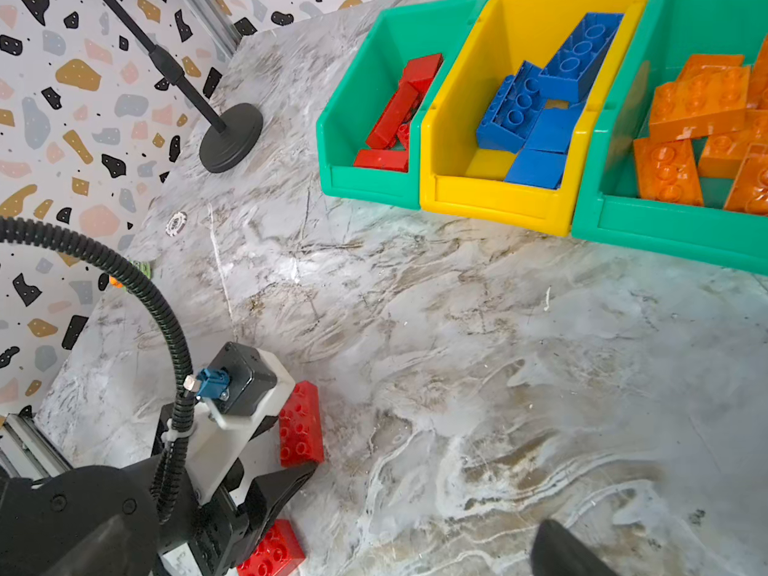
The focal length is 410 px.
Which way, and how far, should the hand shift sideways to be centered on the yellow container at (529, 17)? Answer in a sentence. The left/right displacement of the yellow container relative to the tool tip is 16.6 centimetres right.
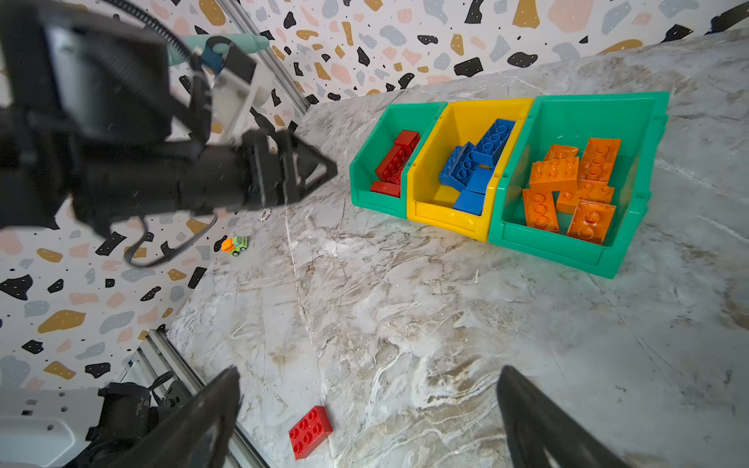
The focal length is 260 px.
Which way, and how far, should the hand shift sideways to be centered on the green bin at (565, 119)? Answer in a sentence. The left/right displacement of the green bin at (565, 119) relative to the tool tip is 24.4 centimetres right.
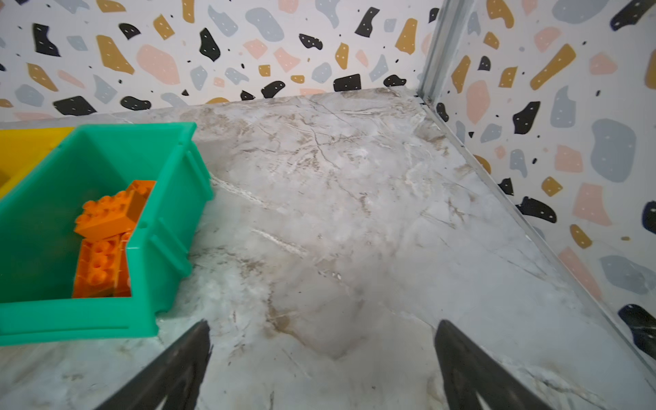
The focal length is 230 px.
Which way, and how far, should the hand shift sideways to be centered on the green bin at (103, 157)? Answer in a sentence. The left/right displacement of the green bin relative to the tool tip is 24.0 centimetres left.
